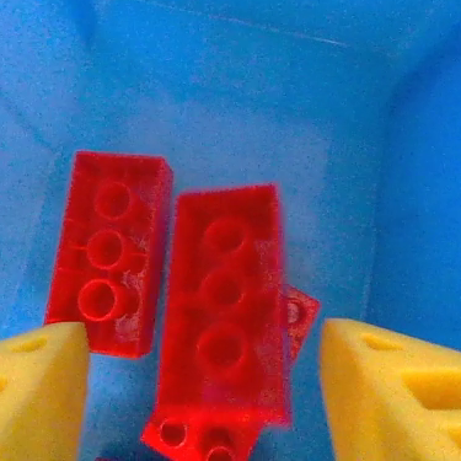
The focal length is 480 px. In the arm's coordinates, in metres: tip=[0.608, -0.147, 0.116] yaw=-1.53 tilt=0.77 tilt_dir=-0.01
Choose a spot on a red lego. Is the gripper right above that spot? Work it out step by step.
Red lego: pixel (113, 232)
Where the gripper would land: (191, 339)
Error right in the picture ≈ -0.027 m
Error up in the picture ≈ 0.033 m
Picture right, in the arm's axes = (cos(yaw), sin(yaw)) = (cos(-1.53), sin(-1.53)) = (0.041, -0.999)
Picture up, in the arm's axes = (-sin(yaw), cos(yaw)) = (0.999, 0.041)
Move = error right × picture right + error up × picture up = -0.027 × (0.041, -0.999) + 0.033 × (0.999, 0.041) = (0.032, 0.028) m
Target = tip + move = (0.608, -0.147) + (0.032, 0.028) = (0.640, -0.119) m
Distance to move = √(0.032² + 0.028²) = 0.043 m
Lined up (within 0.02 m)? 0.043 ≥ 0.02, so no
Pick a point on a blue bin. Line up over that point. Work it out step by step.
Blue bin: pixel (357, 39)
Where the gripper would land: (191, 339)
Error right in the picture ≈ 0.065 m
Error up in the picture ≈ 0.112 m
Picture right, in the arm's axes = (cos(yaw), sin(yaw)) = (cos(-1.53), sin(-1.53)) = (0.041, -0.999)
Picture up, in the arm's axes = (-sin(yaw), cos(yaw)) = (0.999, 0.041)
Move = error right × picture right + error up × picture up = 0.065 × (0.041, -0.999) + 0.112 × (0.999, 0.041) = (0.115, -0.060) m
Target = tip + move = (0.608, -0.147) + (0.115, -0.060) = (0.723, -0.207) m
Distance to move = √(0.115² + (-0.060)²) = 0.130 m
Lined up to begin with (within 0.02 m)? 0.130 ≥ 0.02, so no
